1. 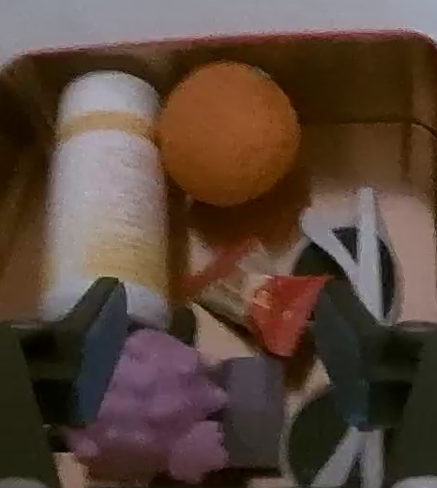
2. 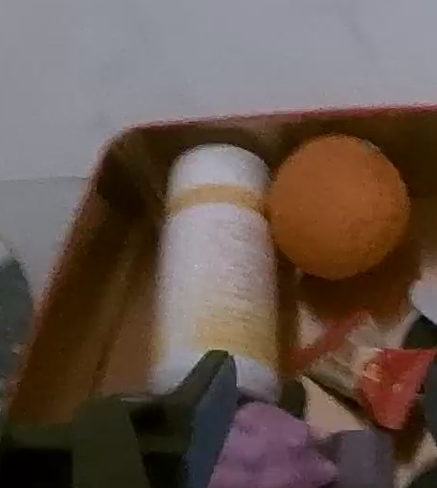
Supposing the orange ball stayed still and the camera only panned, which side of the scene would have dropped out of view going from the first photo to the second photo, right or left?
Right
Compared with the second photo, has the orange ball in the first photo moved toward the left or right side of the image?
Left
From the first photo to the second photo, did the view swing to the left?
Yes
